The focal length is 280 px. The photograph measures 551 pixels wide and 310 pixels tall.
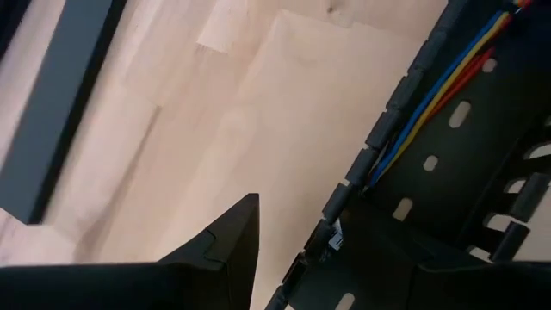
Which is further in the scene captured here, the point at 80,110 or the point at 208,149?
the point at 80,110

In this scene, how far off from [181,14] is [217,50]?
41 millimetres

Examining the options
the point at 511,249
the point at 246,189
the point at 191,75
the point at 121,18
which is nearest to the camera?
the point at 511,249

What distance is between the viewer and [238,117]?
0.513 feet

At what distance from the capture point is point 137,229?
16.9 cm

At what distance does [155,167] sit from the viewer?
0.559ft

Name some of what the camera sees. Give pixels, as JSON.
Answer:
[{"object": "cables", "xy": [448, 82]}]

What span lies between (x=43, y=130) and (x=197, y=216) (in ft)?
0.45

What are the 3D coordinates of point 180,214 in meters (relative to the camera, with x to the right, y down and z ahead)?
(-0.056, 0.033, 0.160)

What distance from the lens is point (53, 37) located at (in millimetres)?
205

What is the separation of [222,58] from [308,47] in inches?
2.05

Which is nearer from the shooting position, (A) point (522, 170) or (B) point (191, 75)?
(A) point (522, 170)

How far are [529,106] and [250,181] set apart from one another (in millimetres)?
123

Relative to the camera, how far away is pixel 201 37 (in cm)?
17.2

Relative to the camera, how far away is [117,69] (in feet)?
0.63

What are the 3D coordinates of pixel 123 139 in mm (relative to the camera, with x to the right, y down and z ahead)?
(-101, -12, 182)

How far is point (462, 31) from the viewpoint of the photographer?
0.11 metres

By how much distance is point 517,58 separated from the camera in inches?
4.24
